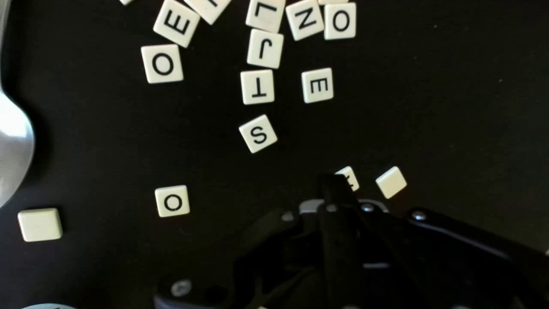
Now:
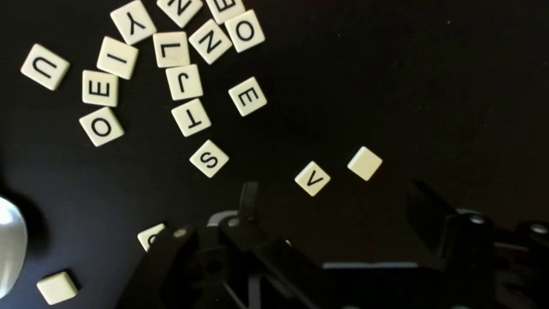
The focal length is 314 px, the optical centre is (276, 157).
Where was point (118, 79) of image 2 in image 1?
[200, 20]
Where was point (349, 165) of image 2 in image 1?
[378, 180]
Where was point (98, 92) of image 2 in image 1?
[174, 26]
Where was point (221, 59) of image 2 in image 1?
[308, 39]
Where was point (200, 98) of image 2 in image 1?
[274, 70]
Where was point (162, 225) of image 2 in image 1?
[184, 188]
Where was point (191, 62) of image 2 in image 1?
[279, 31]
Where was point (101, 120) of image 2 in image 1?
[166, 57]
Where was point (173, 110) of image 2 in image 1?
[242, 73]
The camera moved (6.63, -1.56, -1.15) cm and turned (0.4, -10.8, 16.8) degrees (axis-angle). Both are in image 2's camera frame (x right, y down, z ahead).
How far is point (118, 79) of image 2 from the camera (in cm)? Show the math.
In image 1: (200, 20)
Lens distortion: small
Corrected for the turn = (200, 20) rotated by (-0.4, 10.8, -16.8) degrees = (226, 46)
Shift in x = 226 - 118 = 108 px
Pixels from centre = 226 - 276 = -50 px
Depth = (focal length × move right - pixels from centre × move ahead) / shift = (314 × 6.63 - (-50) × (-1.15)) / 108 = (2081.82 - 57.5) / 108 = 2024.32 / 108 = 18.7 cm
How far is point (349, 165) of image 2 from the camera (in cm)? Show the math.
In image 1: (378, 180)
Lens distortion: small
Corrected for the turn = (378, 180) rotated by (-0.4, 10.8, -16.8) degrees = (451, 142)
Shift in x = 451 - 349 = 102 px
Pixels from centre = 451 - 276 = 175 px
Depth = (focal length × move right - pixels from centre × move ahead) / shift = (314 × 6.63 - 175 × (-1.15)) / 102 = (2081.82 - (-201.25)) / 102 = 2283.07 / 102 = 22.4 cm
